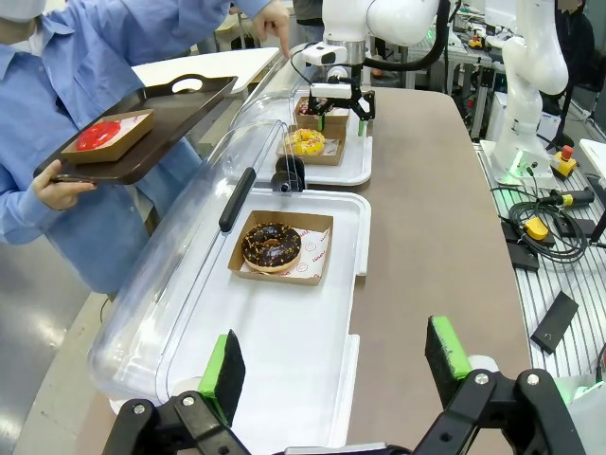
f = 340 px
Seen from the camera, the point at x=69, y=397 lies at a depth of 46.8 in.
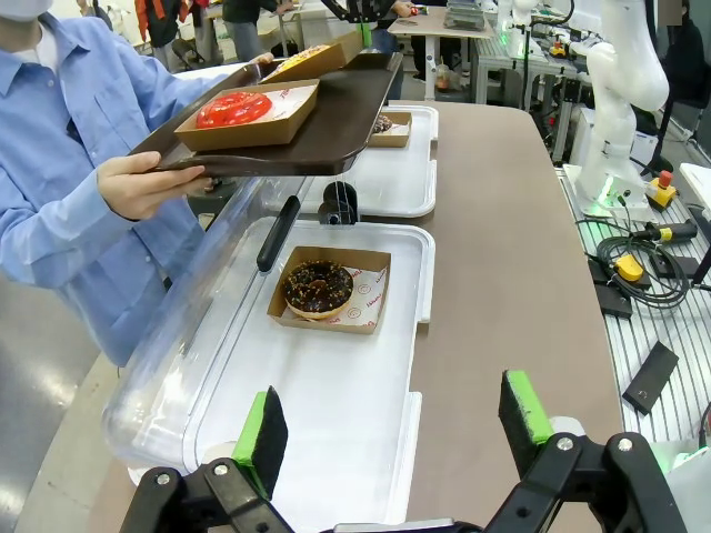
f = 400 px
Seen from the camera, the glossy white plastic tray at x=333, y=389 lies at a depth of 17.6 in.
